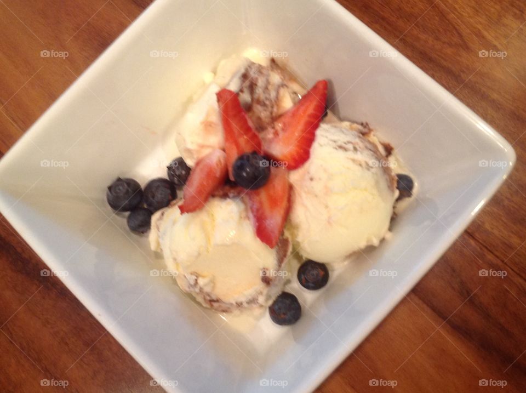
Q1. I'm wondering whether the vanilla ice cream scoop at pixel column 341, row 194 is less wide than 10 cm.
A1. Yes.

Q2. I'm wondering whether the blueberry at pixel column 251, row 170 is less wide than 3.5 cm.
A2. Yes.

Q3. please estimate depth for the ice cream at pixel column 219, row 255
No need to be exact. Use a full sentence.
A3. The ice cream at pixel column 219, row 255 appears at a camera distance of 22 cm.

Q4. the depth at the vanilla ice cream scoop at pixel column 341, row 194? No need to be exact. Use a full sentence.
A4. Relative to the camera, the vanilla ice cream scoop at pixel column 341, row 194 sits at a depth of 21 cm.

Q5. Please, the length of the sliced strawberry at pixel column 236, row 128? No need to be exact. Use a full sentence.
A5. Physically, the sliced strawberry at pixel column 236, row 128 is about 4 cm in length.

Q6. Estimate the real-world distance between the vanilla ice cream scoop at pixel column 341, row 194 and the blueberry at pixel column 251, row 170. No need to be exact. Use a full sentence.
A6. The real-world distance between the vanilla ice cream scoop at pixel column 341, row 194 and the blueberry at pixel column 251, row 170 is approximately 4 cm.

